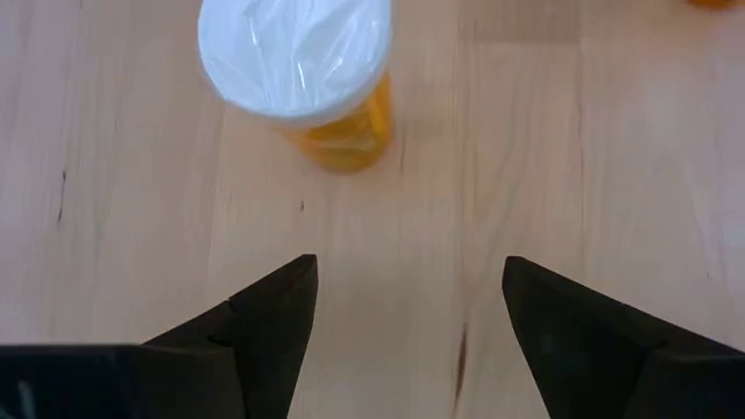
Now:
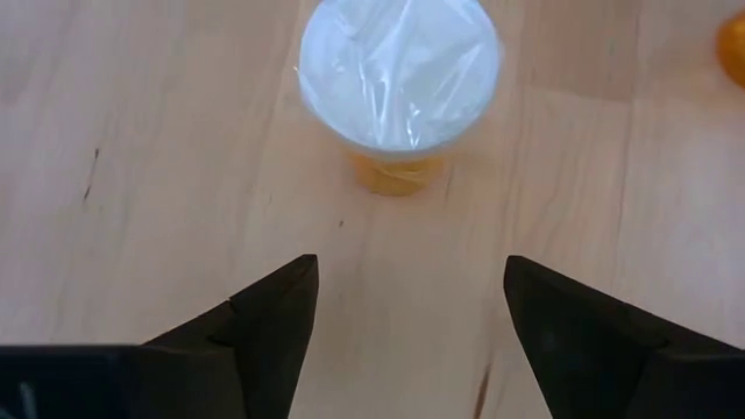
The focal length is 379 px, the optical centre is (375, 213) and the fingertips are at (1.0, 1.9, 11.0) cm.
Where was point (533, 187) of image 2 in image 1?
[487, 146]
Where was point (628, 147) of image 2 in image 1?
[580, 90]
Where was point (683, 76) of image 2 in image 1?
[631, 7]
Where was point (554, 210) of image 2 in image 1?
[511, 168]
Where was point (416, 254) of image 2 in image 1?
[379, 229]
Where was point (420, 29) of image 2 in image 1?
out of view
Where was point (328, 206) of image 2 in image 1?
[287, 192]
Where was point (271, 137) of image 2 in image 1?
[222, 135]
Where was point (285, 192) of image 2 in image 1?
[245, 187]
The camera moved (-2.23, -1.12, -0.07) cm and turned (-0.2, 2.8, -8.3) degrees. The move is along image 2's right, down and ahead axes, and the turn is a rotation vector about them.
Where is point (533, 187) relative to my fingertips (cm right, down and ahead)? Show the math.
In image 1: (487, 146)
Lens distortion: small
Corrected for the turn = (487, 146) rotated by (0.2, -2.8, 8.3) degrees = (476, 161)
Shift in x = 476 - 533 = -57 px
Pixels from centre = 476 - 375 = 101 px
Depth = (focal length * move right - pixels from centre * move ahead) / shift = (379 * (-2.23) - 101 * (-0.07)) / (-57) = (-845.17 - (-7.07)) / (-57) = -838.1 / (-57) = 14.7 cm
Right of the camera = (x - centre x) * depth / focal length = (533 - 375) * 14.7 / 379 = 6.1 cm
Down from the camera = (y - centre y) * depth / focal length = (187 - 213) * 14.7 / 379 = -1.0 cm
Offset = (right, down, depth) - fingertips = (6.1, -1.0, 14.7) - (1.0, 1.9, 11.0) = (5.1, -2.9, 3.7) cm
Between the fingers? no
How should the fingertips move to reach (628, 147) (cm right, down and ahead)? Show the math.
In image 1: (580, 90)
Lens distortion: small
Corrected for the turn = (580, 90) rotated by (0.2, -2.8, 8.3) degrees = (572, 121)
Shift in x = 572 - 628 = -56 px
Pixels from centre = 572 - 375 = 197 px
Depth = (focal length * move right - pixels from centre * move ahead) / shift = (379 * (-2.23) - 197 * (-0.07)) / (-56) = (-845.17 - (-13.79)) / (-56) = -831.38 / (-56) = 14.8 cm
Right of the camera = (x - centre x) * depth / focal length = (628 - 375) * 14.8 / 379 = 9.9 cm
Down from the camera = (y - centre y) * depth / focal length = (147 - 213) * 14.8 / 379 = -2.6 cm
Offset = (right, down, depth) - fingertips = (9.9, -2.6, 14.8) - (1.0, 1.9, 11.0) = (8.9, -4.5, 3.8) cm
Between the fingers? no
